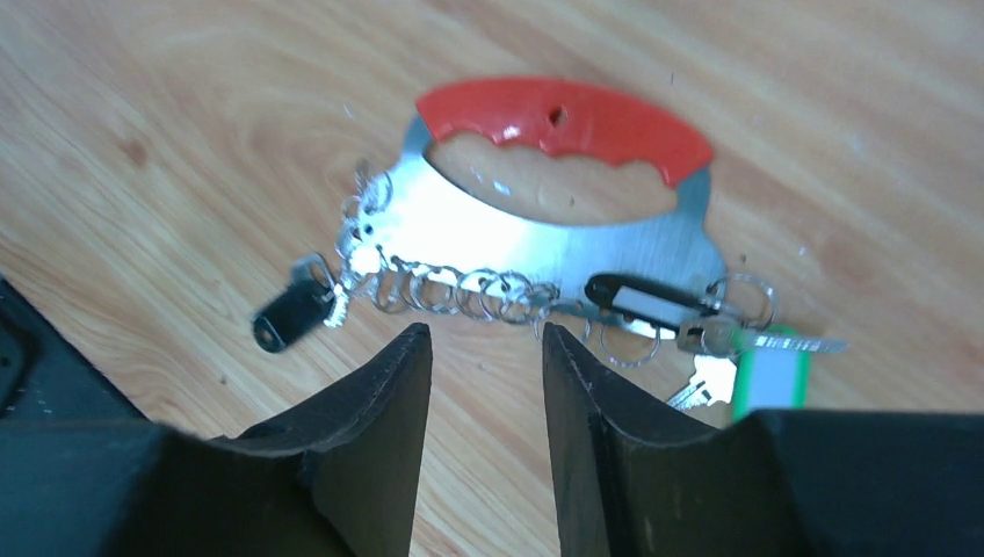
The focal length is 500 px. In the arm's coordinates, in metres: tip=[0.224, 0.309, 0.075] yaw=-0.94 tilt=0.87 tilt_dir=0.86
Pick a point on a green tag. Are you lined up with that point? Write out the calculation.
Green tag: at (771, 375)
Where the gripper would land if it went straight down: (512, 313)
Error right in the image ≈ 0.096 m
Error up in the image ≈ -0.018 m
Image right, in the arm's axes = (cos(yaw), sin(yaw)) = (cos(-0.94), sin(-0.94)) = (0.590, -0.808)
Image up, in the arm's axes = (-sin(yaw), cos(yaw)) = (0.808, 0.590)
Move = error right × image right + error up × image up = 0.096 × (0.590, -0.808) + (-0.018) × (0.808, 0.590) = (0.042, -0.088) m
New position = tip + move = (0.224, 0.309) + (0.042, -0.088) = (0.266, 0.221) m
Distance to move = √(0.042² + (-0.088)²) = 0.098 m
Lined up (within 0.02 m)? 0.098 ≥ 0.02, so no
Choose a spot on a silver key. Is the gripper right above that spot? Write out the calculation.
Silver key: at (700, 380)
Where the gripper would land if it went straight down: (512, 313)
Error right in the image ≈ 0.074 m
Error up in the image ≈ -0.024 m
Image right, in the arm's axes = (cos(yaw), sin(yaw)) = (cos(-0.94), sin(-0.94)) = (0.590, -0.808)
Image up, in the arm's axes = (-sin(yaw), cos(yaw)) = (0.808, 0.590)
Move = error right × image right + error up × image up = 0.074 × (0.590, -0.808) + (-0.024) × (0.808, 0.590) = (0.024, -0.074) m
New position = tip + move = (0.224, 0.309) + (0.024, -0.074) = (0.248, 0.235) m
Distance to move = √(0.024² + (-0.074)²) = 0.078 m
Lined up (within 0.02 m)? 0.078 ≥ 0.02, so no
